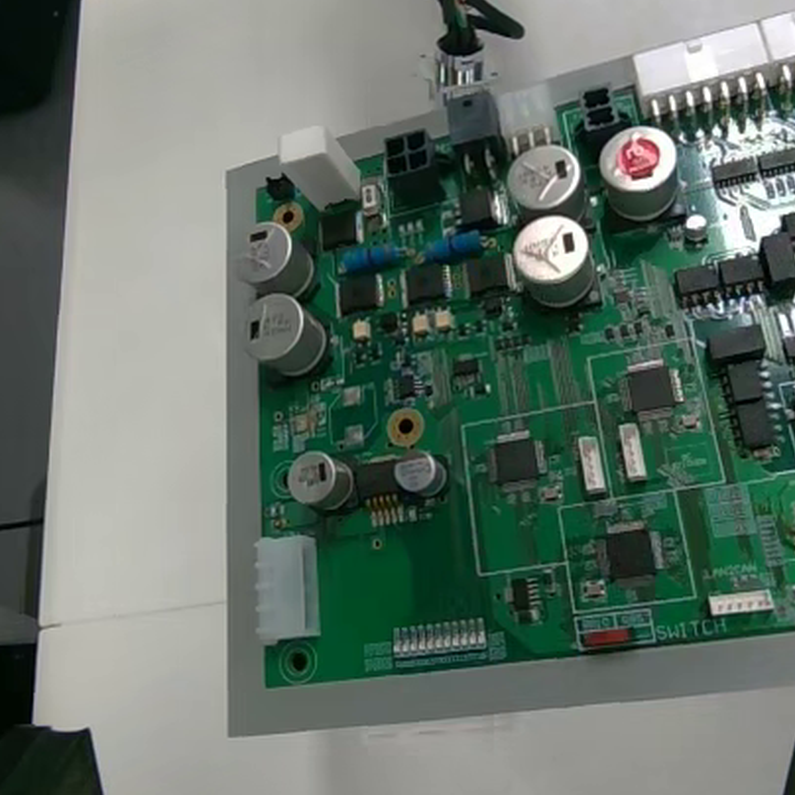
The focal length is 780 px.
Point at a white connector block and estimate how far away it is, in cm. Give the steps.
Pixel: (315, 166)
Opposite edges: (291, 132), (344, 200)
Span in the image = √((344 − 291)² + (200 − 132)²) = 86 px
True span ≈ 2.4 cm
Distance from the camera = focal length × true span ÷ span in the image = 780 × 2.4 ÷ 86 = 21.8 cm
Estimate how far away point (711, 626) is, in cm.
16.0
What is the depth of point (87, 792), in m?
0.089
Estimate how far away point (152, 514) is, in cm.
38.0
